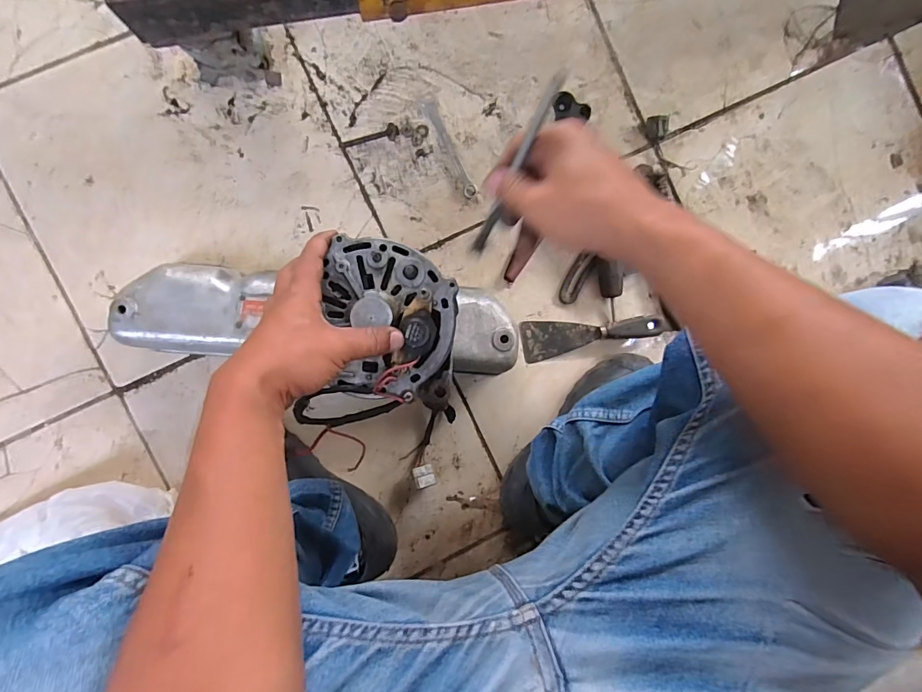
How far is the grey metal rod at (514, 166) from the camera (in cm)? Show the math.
Opposite edges: (563, 70), (477, 253)
Physical size across the view ≈ 15.0 cm
Size in pixels = √((563 − 477)² + (253 − 70)²) = 202 px
Focal length ≈ 450 px
Depth = focal length × physical size ÷ size in pixels = 450 × 15.0 ÷ 202 = 33.4 cm
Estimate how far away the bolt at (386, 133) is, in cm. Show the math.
Opposite edges: (344, 148), (397, 125)
Physical size across the view ≈ 7.7 cm
Size in pixels = √((397 − 344)² + (148 − 125)²) = 58 px
Depth = focal length × physical size ÷ size in pixels = 450 × 7.7 ÷ 58 = 59.7 cm
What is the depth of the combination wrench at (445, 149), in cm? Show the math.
Opposite edges: (425, 100), (471, 199)
Physical size across the view ≈ 15.0 cm
Size in pixels = √((471 − 425)² + (199 − 100)²) = 109 px
Depth = focal length × physical size ÷ size in pixels = 450 × 15.0 ÷ 109 = 61.9 cm
